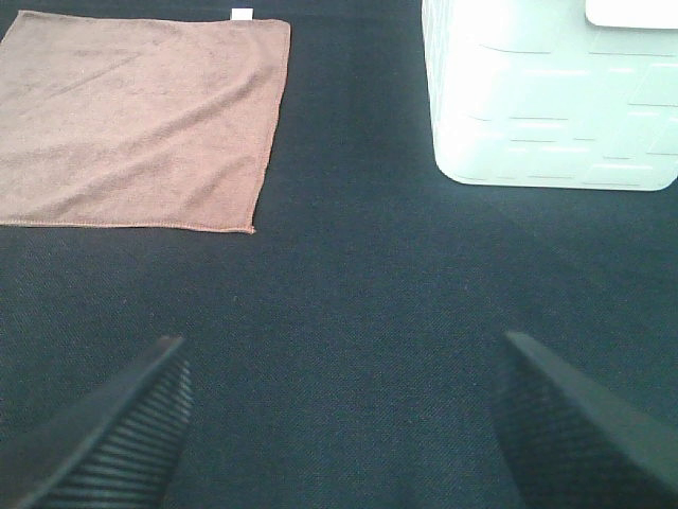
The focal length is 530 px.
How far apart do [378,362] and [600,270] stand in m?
0.20

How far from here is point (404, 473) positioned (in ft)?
1.09

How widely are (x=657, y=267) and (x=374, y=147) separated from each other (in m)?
0.27

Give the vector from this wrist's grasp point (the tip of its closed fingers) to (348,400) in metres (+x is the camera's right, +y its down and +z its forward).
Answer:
(0.006, 0.080, 0.239)

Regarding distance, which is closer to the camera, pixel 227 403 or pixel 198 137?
pixel 227 403

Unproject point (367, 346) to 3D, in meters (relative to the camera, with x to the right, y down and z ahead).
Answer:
(0.020, 0.080, 0.385)

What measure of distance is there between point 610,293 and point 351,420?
0.755 feet

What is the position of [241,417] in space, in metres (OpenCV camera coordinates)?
(-0.065, 0.119, 0.351)

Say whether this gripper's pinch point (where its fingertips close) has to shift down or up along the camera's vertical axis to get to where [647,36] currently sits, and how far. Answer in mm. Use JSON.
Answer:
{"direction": "up", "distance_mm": 168}

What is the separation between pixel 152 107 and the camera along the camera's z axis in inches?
21.55

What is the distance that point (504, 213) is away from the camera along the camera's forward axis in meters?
0.47

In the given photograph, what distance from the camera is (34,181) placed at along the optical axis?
477 millimetres

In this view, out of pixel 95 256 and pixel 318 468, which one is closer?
pixel 318 468

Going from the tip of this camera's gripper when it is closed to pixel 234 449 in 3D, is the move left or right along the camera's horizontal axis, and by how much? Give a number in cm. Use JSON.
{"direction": "left", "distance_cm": 6.7}

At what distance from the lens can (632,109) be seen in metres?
0.42

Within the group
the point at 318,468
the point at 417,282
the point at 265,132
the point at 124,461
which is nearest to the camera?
the point at 124,461

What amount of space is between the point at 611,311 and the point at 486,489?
0.17 m

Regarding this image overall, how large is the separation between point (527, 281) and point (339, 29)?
15.60 inches

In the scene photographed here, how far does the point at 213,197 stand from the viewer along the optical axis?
47.3cm

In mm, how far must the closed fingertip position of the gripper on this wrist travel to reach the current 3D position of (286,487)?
240

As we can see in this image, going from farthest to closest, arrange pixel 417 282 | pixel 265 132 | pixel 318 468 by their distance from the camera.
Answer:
pixel 265 132 → pixel 417 282 → pixel 318 468

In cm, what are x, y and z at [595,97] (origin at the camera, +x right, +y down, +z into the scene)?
(19.7, -10.7, 41.0)

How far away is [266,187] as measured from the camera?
0.48 meters

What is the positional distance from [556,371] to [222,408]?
0.30m

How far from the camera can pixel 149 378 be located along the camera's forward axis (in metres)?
0.10

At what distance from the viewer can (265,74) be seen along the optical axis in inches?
23.18

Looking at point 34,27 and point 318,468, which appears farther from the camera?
point 34,27
